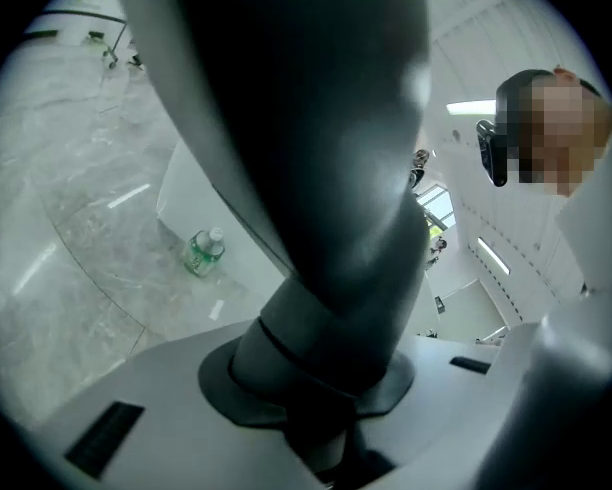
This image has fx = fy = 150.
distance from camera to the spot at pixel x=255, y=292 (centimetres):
58
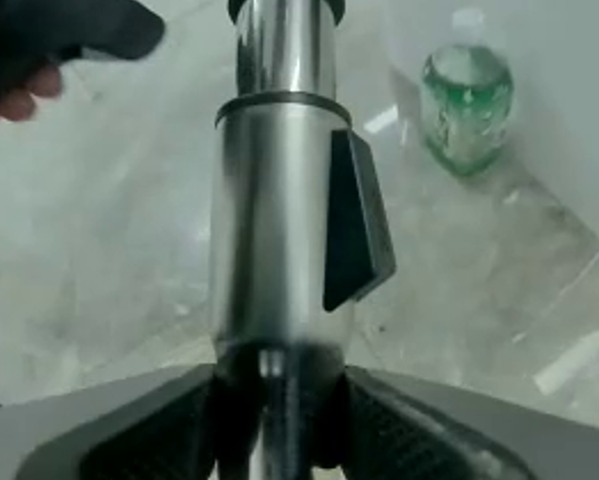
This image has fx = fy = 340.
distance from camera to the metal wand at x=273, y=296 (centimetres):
10
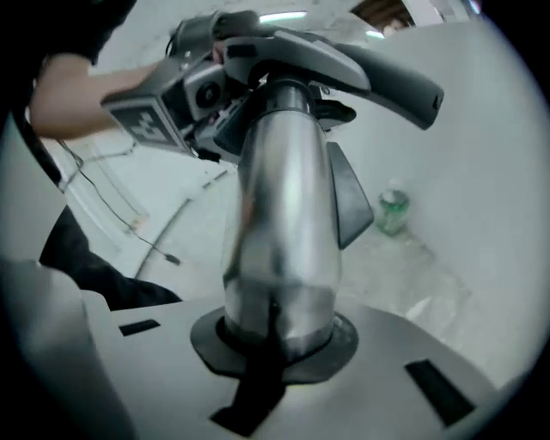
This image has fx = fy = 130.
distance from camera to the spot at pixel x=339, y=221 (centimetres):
6
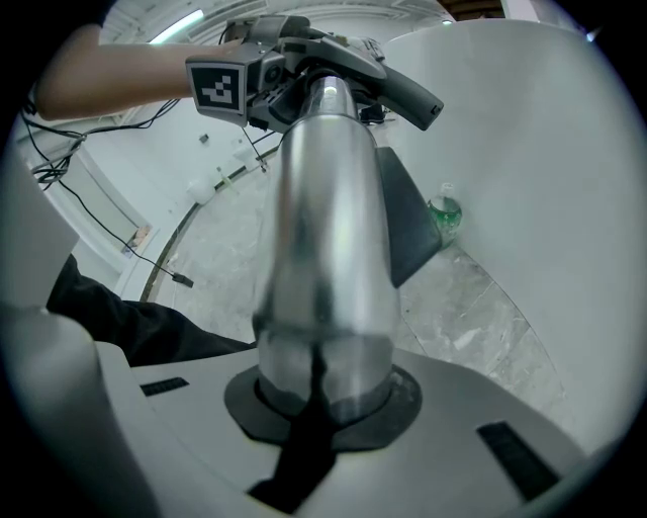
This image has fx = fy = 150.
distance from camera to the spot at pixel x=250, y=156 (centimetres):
225
